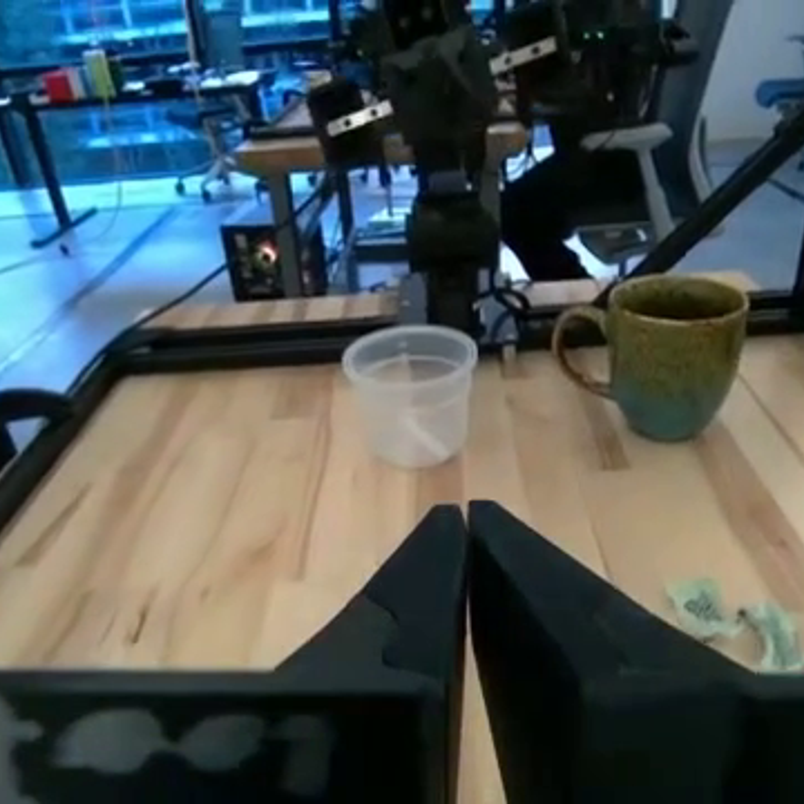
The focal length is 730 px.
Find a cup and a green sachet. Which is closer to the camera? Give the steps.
Cup: pixel (671, 322), depth: about 51.7 cm
Green sachet: pixel (695, 604), depth: about 43.5 cm
Depths: 43.5 < 51.7
Answer: green sachet
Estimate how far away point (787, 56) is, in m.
4.237
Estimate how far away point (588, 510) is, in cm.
52.1
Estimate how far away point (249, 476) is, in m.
0.593
